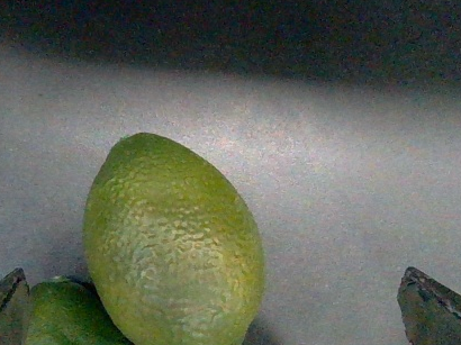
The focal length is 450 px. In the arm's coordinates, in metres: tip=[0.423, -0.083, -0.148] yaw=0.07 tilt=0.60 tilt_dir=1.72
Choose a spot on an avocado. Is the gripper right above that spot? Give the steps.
Avocado: at (173, 244)
Spot straight below the gripper: (198, 262)
Error right in the image: about -0.008 m
Error up in the image: about 0.006 m
Image right, in the arm's axes = (cos(yaw), sin(yaw)) = (cos(0.07), sin(0.07)) = (0.998, 0.070)
Image up, in the arm's axes = (-sin(yaw), cos(yaw)) = (-0.070, 0.998)
Move = error right * image right + error up * image up = -0.008 * (0.998, 0.070) + 0.006 * (-0.070, 0.998) = (-0.008, 0.005) m
Goal = tip + move = (0.423, -0.083) + (-0.008, 0.005) = (0.415, -0.078) m
Length of the move = sqrt((-0.008)^2 + 0.005^2) = 0.009 m
Lined up (within 0.02 m)? 0.009 < 0.02, so yes
